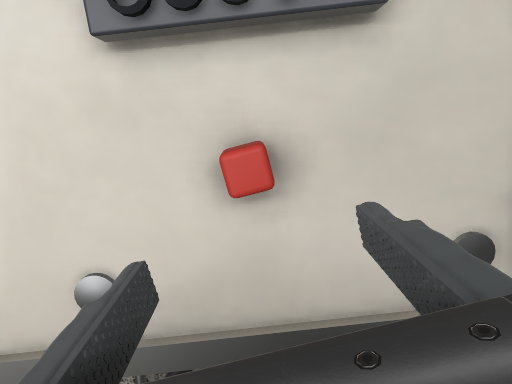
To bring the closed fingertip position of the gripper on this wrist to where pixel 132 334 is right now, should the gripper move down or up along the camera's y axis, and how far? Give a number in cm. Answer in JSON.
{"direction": "down", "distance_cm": 2.7}

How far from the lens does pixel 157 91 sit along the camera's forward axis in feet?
0.959

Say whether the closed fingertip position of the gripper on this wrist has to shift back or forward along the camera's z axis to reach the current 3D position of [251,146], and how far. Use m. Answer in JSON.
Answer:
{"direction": "forward", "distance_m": 0.086}

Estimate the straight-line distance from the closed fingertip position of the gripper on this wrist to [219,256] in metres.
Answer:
0.149

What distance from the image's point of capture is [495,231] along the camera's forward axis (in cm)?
32.5

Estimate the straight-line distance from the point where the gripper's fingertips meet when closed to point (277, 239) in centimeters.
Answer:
14.2

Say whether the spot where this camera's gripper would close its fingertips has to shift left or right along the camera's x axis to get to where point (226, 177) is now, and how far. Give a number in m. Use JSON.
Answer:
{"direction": "left", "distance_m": 0.022}

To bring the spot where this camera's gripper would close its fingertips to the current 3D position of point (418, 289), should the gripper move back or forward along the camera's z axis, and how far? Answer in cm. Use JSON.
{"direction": "back", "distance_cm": 6.7}

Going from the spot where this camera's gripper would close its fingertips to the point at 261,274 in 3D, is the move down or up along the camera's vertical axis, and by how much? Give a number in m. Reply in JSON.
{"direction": "down", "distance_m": 0.045}

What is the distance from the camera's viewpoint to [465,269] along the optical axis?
98 mm

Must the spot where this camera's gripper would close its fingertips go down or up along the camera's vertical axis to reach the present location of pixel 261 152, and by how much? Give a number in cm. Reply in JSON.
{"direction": "up", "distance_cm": 6.2}

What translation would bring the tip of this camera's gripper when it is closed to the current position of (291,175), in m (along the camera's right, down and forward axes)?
(0.032, -0.047, 0.127)

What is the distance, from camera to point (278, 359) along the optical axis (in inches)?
2.69

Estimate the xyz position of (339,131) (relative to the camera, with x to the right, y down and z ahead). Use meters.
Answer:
(0.072, -0.052, 0.302)

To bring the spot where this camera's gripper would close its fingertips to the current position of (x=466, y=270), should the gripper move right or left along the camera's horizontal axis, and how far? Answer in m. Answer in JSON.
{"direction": "right", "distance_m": 0.059}

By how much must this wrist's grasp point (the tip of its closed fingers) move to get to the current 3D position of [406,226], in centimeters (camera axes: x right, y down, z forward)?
(5.9, -1.9, -4.7)

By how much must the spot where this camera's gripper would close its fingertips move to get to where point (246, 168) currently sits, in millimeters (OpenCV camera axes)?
(-7, -50, 87)

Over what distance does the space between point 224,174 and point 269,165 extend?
0.116 feet

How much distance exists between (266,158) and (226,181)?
36 millimetres

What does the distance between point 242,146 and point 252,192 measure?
0.123 feet
